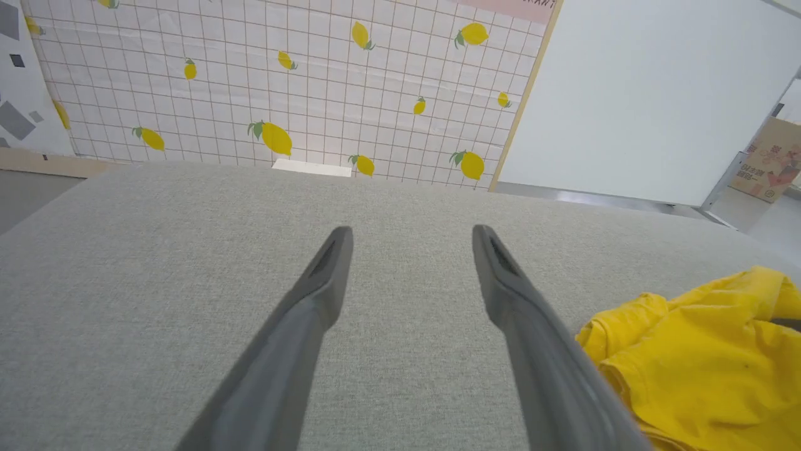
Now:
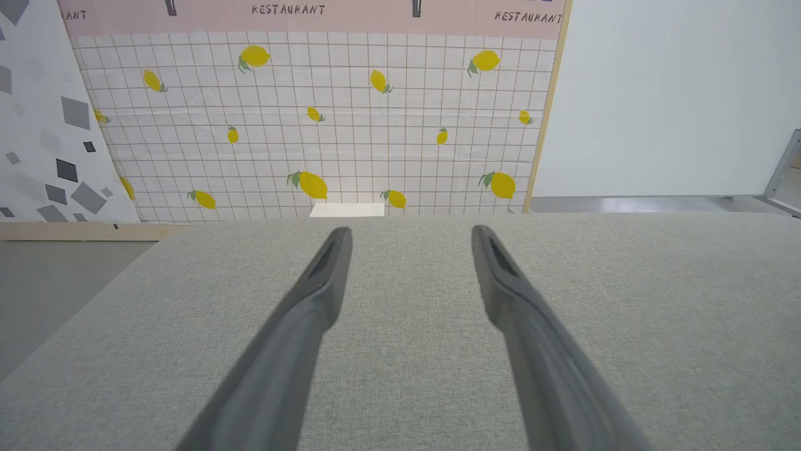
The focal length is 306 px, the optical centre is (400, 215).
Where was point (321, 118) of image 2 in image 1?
[294, 66]
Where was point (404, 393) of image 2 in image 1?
[364, 355]
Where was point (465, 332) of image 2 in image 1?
[430, 299]
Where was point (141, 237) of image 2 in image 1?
[74, 172]
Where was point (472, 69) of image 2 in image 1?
[459, 40]
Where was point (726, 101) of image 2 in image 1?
[685, 115]
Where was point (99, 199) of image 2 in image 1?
[27, 124]
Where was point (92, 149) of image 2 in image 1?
[21, 64]
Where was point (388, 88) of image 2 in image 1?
[370, 44]
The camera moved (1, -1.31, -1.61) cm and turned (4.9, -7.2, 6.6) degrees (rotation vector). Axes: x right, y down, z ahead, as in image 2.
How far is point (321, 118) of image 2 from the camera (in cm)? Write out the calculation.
In image 1: (294, 66)
Lens distortion: small
With the camera's turn undone = (294, 66) rotated by (-4.9, 7.2, -6.6) degrees = (325, 112)
Disparity in y = 112 - 118 = -6 px, too small to triangulate
Estimated depth ~ 83.5 cm
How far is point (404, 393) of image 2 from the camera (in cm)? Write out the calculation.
In image 1: (364, 355)
Lens distortion: small
With the camera's turn undone = (364, 355) rotated by (-4.9, 7.2, -6.6) degrees = (420, 389)
Disparity in x = 420 - 404 = 16 px
Pixels from centre = 420 - 400 = 20 px
Depth = (focal length * move right - pixels from centre * move ahead) / disparity = (306 * 1 - 20 * (-1.61)) / 16 = (306 - (-32.2)) / 16 = 338.2 / 16 = 21.1 cm
